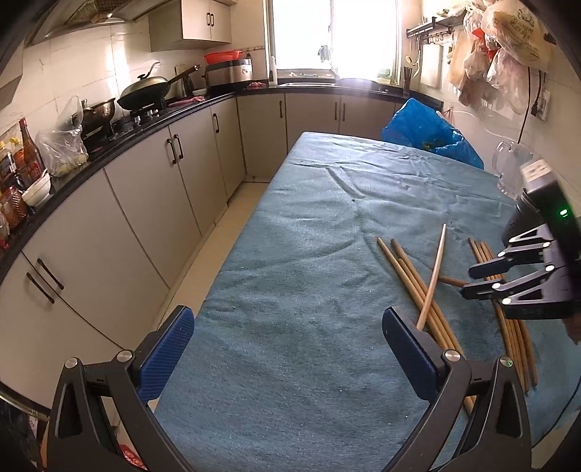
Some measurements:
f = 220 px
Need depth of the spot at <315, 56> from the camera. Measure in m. ~1.473 meters
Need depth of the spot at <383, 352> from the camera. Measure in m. ~0.163 meters
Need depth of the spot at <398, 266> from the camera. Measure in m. ~0.226 meters
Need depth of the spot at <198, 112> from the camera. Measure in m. ~0.963 meters
